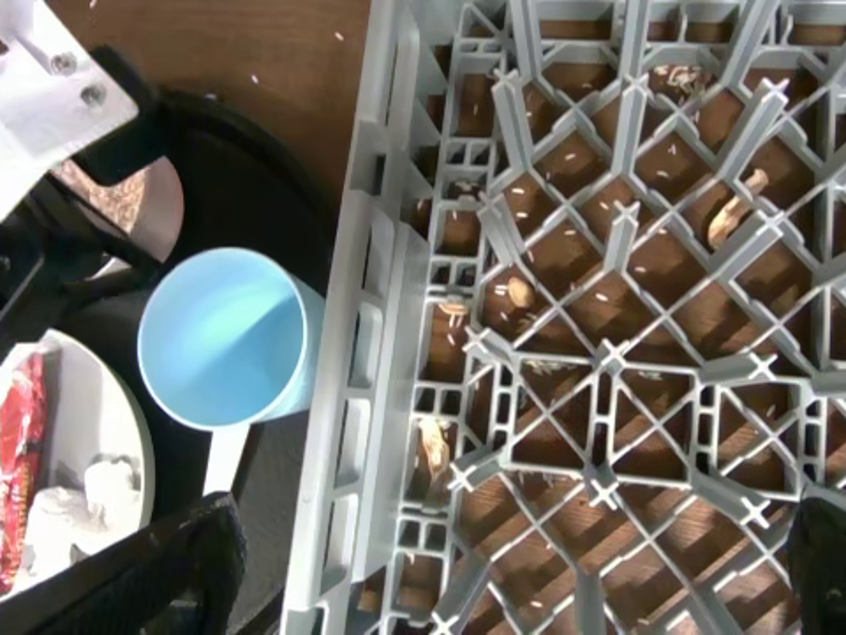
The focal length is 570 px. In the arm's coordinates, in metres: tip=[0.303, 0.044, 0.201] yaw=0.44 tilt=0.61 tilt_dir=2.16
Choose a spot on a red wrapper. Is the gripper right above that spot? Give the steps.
Red wrapper: pixel (2, 482)
Where the gripper would land: (552, 455)
Gap right in the picture: about -0.304 m
Gap up in the picture: about -0.017 m
Picture right, in the arm's axes = (cos(yaw), sin(yaw)) = (cos(0.44), sin(0.44)) = (0.905, 0.426)
Picture up, in the arm's axes = (-sin(yaw), cos(yaw)) = (-0.426, 0.905)
Move = gap right * picture right + gap up * picture up = -0.304 * (0.905, 0.426) + (-0.017) * (-0.426, 0.905) = (-0.268, -0.145) m
Target = tip + move = (0.303, 0.044) + (-0.268, -0.145) = (0.035, -0.101) m
Distance to move = sqrt((-0.268)^2 + (-0.145)^2) = 0.305 m
Lined up (within 0.02 m)? 0.305 >= 0.02, so no
